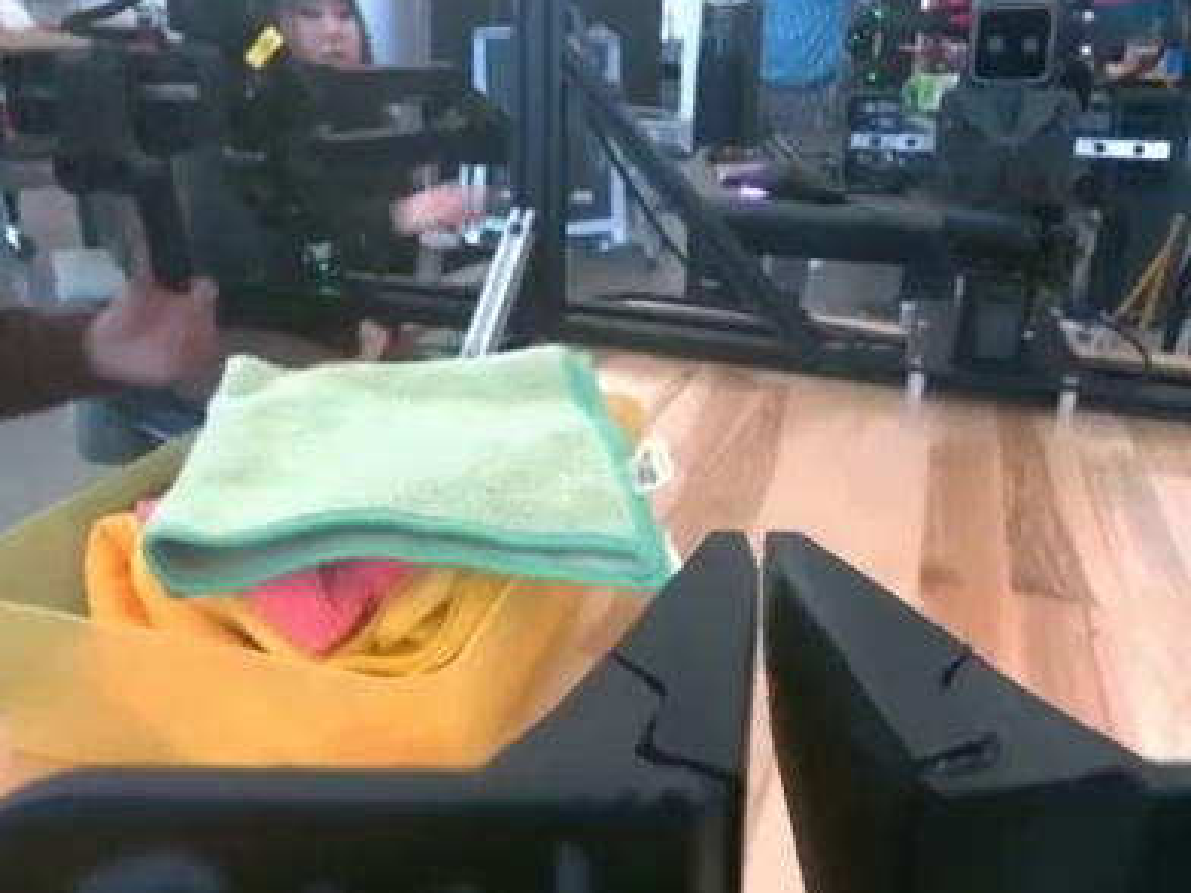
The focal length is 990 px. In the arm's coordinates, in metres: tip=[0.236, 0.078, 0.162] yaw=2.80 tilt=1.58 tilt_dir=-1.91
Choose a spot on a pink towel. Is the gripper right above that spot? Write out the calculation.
Pink towel: at (311, 602)
Spot straight below the gripper: below the image
Gap right in the image ≈ -0.117 m
Gap up in the image ≈ 0.190 m
Image right, in the arm's axes = (cos(yaw), sin(yaw)) = (cos(2.80), sin(2.80)) = (-0.942, 0.335)
Image up, in the arm's axes = (-sin(yaw), cos(yaw)) = (-0.335, -0.942)
Move = gap right × image right + gap up × image up = -0.117 × (-0.942, 0.335) + 0.190 × (-0.335, -0.942) = (0.047, -0.218) m
New position = tip + move = (0.236, 0.078) + (0.047, -0.218) = (0.283, -0.140) m
Distance to move = √(0.047² + (-0.218)²) = 0.223 m
Lined up (within 0.02 m)? 0.223 ≥ 0.02, so no
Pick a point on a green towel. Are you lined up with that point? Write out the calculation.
Green towel: at (414, 466)
Spot straight below the gripper: below the image
Gap right in the image ≈ -0.094 m
Gap up in the image ≈ 0.238 m
Image right, in the arm's axes = (cos(yaw), sin(yaw)) = (cos(2.80), sin(2.80)) = (-0.942, 0.335)
Image up, in the arm's axes = (-sin(yaw), cos(yaw)) = (-0.335, -0.942)
Move = gap right × image right + gap up × image up = -0.094 × (-0.942, 0.335) + 0.238 × (-0.335, -0.942) = (0.009, -0.256) m
New position = tip + move = (0.236, 0.078) + (0.009, -0.256) = (0.245, -0.178) m
Distance to move = √(0.009² + (-0.256)²) = 0.256 m
Lined up (within 0.02 m)? 0.256 ≥ 0.02, so no
